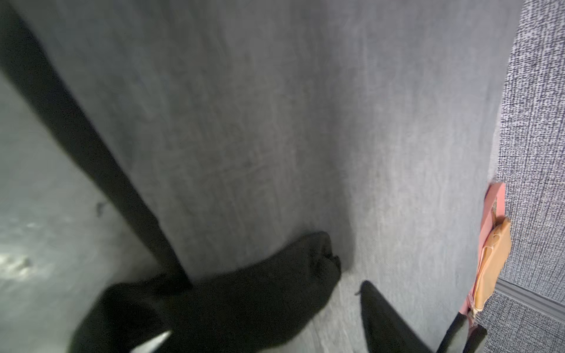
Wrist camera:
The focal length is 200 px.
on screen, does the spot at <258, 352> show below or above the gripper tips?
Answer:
In the photo, the spot at <258, 352> is below the gripper tips.
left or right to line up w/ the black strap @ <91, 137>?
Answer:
The answer is left.
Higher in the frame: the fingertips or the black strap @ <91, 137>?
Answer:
The black strap @ <91, 137> is higher in the frame.
